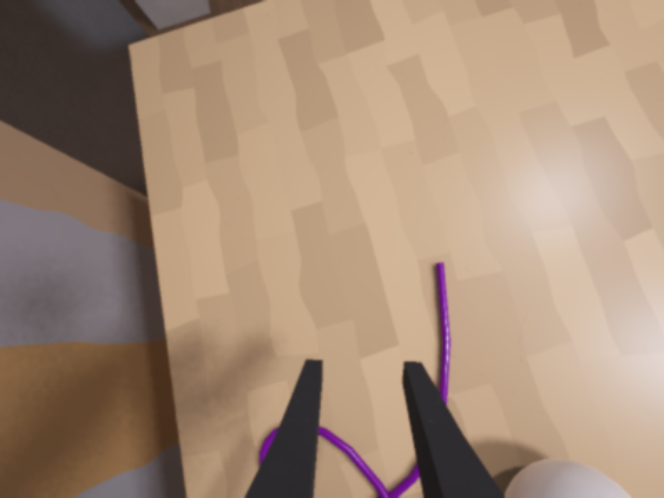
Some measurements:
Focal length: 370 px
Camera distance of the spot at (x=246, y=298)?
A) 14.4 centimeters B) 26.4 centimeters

B)

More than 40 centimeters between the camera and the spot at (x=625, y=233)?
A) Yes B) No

B)

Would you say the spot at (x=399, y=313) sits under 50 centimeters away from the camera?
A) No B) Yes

B)

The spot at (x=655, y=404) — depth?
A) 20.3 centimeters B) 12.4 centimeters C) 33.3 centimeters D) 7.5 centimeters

A)

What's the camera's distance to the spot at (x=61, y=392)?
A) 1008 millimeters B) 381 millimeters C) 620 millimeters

B)

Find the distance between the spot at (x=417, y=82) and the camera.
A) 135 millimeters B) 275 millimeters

B)

